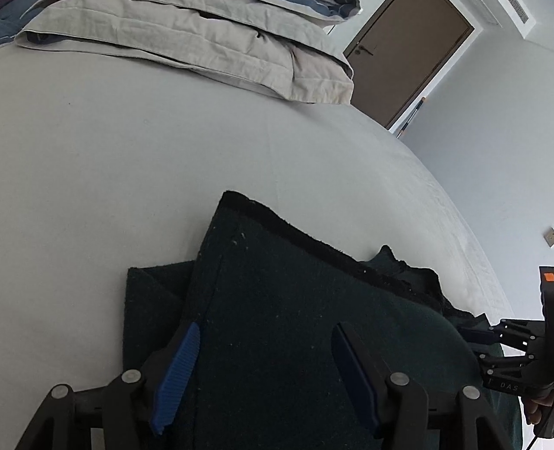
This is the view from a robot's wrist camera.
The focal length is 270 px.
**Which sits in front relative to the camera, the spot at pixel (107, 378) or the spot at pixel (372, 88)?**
spot at pixel (107, 378)

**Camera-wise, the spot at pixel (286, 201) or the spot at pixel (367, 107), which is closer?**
spot at pixel (286, 201)

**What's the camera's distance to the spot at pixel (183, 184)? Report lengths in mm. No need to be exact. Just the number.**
199

